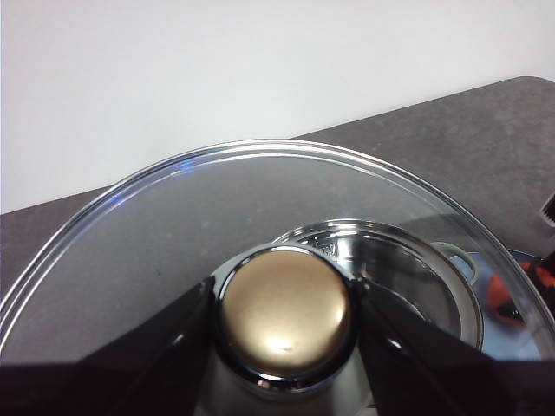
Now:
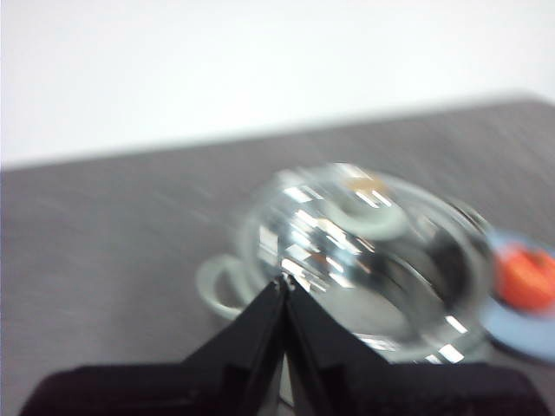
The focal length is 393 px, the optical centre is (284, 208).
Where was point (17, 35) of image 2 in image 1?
[27, 101]
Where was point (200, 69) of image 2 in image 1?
[204, 110]
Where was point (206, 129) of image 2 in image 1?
hidden
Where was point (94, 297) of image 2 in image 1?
hidden
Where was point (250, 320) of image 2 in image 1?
on the gripper
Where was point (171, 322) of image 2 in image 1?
hidden
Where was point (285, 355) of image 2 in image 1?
on the gripper
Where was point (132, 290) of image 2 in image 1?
hidden
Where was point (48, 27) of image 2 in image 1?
[55, 90]
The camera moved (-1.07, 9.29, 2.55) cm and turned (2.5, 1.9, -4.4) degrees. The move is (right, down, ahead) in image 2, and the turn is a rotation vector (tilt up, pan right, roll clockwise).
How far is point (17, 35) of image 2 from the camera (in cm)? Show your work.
Same point in image 1: (27, 101)
Lens distortion: small
With the camera's turn undone = (27, 101) rotated by (-2.5, -1.9, 4.4) degrees = (20, 97)
Disparity in y = 97 - 35 = 62 px
Pixels from centre = 97 - 208 = -111 px
Depth = (focal length * move down - pixels from centre * move ahead) / disparity = (393 * 9.29 - (-111) * 2.55) / 62 = (3650.97 - (-283.05)) / 62 = 3934.02 / 62 = 63.5 cm
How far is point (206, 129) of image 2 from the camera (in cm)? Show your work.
Same point in image 1: hidden, so can't triangulate
Depth: about 83.5 cm
